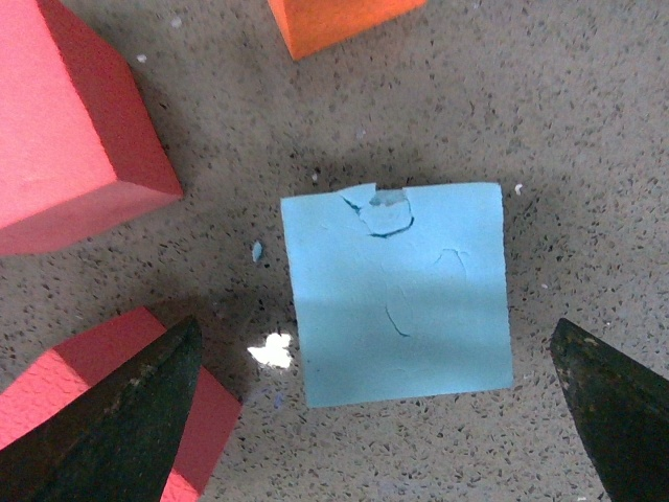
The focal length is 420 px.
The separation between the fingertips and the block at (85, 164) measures 84 mm.
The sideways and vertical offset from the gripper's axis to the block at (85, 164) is 73 mm left and 35 mm up.
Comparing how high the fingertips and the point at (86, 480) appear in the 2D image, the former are higher.
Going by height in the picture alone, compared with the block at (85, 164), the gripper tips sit lower.
